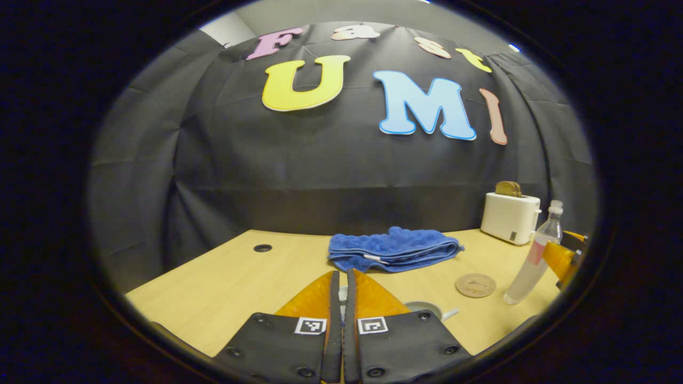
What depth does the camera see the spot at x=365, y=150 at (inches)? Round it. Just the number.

20

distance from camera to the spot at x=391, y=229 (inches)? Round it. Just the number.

19

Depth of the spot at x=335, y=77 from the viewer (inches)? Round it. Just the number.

18

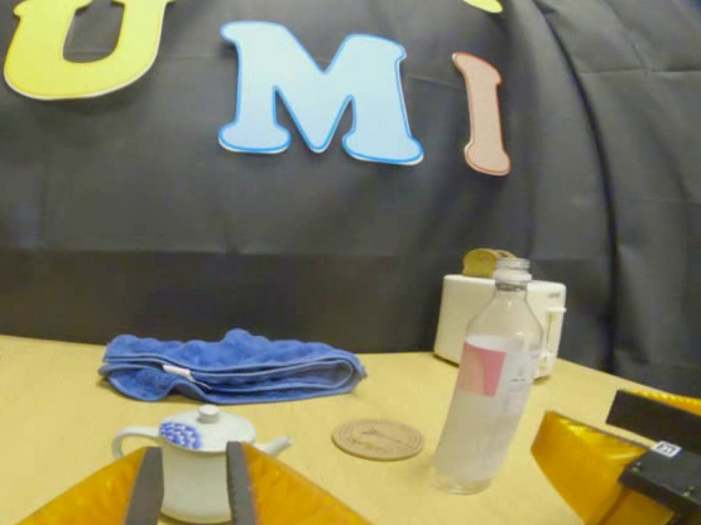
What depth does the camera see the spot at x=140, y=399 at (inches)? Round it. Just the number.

16

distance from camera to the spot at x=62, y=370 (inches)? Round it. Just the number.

17

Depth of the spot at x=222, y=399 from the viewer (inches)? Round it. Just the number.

17

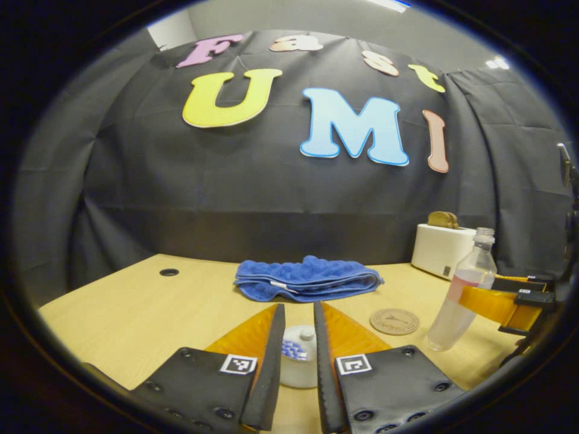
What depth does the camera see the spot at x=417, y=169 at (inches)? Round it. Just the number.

22

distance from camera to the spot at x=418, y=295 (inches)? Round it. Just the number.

13

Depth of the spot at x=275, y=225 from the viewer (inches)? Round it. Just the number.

22

